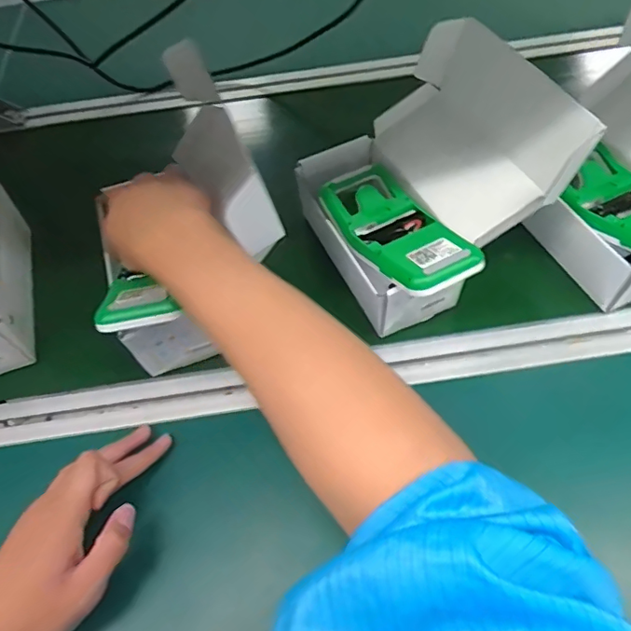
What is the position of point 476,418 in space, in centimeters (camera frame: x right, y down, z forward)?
(15.4, 9.8, 50.7)

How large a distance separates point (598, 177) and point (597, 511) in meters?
0.325

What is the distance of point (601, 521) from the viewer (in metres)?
0.517

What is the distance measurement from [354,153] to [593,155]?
9.32 inches

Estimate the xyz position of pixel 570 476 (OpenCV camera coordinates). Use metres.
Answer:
(0.252, 0.159, 0.524)

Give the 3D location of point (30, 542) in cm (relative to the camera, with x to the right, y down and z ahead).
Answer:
(-20.3, 16.1, 38.4)

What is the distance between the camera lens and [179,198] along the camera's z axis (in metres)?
0.388

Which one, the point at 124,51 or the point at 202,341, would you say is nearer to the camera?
the point at 202,341

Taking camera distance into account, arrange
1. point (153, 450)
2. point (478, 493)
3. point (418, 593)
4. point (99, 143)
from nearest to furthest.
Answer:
point (418, 593)
point (478, 493)
point (153, 450)
point (99, 143)

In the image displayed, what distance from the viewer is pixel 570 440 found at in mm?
518

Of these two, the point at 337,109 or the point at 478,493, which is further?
the point at 337,109

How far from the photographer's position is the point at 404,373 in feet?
1.586

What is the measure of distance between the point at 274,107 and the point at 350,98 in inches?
5.07

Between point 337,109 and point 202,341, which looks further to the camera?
point 337,109

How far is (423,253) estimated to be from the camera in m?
0.436

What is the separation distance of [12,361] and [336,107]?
0.547 meters

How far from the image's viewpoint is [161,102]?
703 mm

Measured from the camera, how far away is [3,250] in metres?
0.545

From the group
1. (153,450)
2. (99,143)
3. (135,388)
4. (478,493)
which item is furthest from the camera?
(99,143)

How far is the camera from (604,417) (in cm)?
50.9

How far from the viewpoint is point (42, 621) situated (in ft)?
1.177

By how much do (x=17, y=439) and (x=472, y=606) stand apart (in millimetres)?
423

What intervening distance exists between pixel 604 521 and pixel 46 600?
48.6 centimetres
